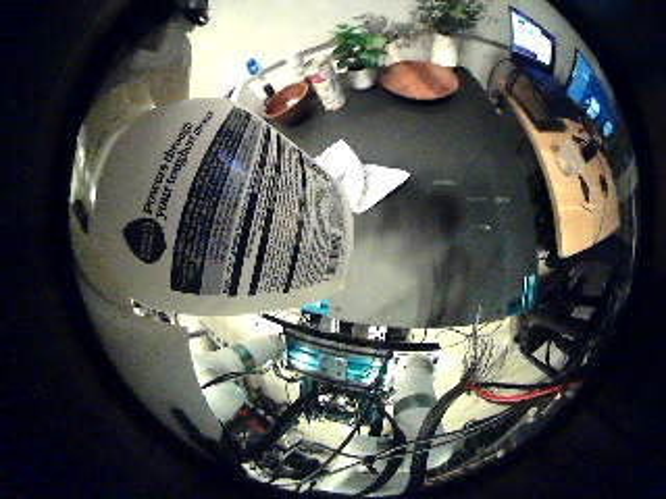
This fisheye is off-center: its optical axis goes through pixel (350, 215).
What distance is the point at (252, 86) from the camera at in mm?
601 mm.
Which sits closer to the camera, the point at (404, 219) or the point at (284, 88), in this frame?
The point at (404, 219).
What is the distance between the point at (400, 161) and the point at (394, 219), measured point to point in mm?
147 mm.
